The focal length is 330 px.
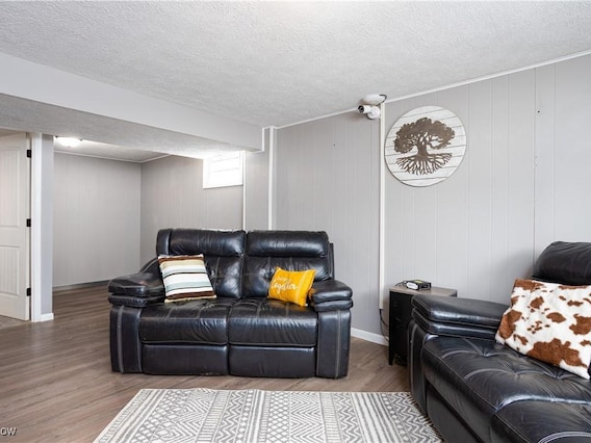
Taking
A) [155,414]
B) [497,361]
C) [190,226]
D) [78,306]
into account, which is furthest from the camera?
[190,226]

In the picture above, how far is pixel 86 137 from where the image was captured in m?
3.36

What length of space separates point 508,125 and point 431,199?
773mm

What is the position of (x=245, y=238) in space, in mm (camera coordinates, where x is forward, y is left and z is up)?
(3172, 492, -168)

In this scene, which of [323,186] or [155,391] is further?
[323,186]

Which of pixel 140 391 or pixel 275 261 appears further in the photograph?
pixel 275 261

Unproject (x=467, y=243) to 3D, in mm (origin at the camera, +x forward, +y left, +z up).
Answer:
(2655, -1393, -181)

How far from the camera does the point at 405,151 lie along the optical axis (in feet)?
9.71

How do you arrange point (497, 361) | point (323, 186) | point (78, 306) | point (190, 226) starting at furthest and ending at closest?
point (190, 226)
point (78, 306)
point (323, 186)
point (497, 361)

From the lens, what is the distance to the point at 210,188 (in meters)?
4.91

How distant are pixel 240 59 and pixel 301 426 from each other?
2362mm

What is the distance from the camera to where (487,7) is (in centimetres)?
172

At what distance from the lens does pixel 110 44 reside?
81.0 inches

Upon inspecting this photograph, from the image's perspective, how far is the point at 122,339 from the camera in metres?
2.39

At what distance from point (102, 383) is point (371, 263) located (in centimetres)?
242

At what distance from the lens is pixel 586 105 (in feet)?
7.15

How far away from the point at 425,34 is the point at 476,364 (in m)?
1.85

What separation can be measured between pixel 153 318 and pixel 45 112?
186 cm

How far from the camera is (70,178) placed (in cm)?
535

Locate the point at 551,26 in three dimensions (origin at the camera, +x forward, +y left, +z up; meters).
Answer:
(1.89, -1.47, 1.12)

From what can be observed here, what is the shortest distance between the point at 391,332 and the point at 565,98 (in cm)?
209

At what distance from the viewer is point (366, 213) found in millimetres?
3244

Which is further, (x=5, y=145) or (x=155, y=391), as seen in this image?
(x=5, y=145)
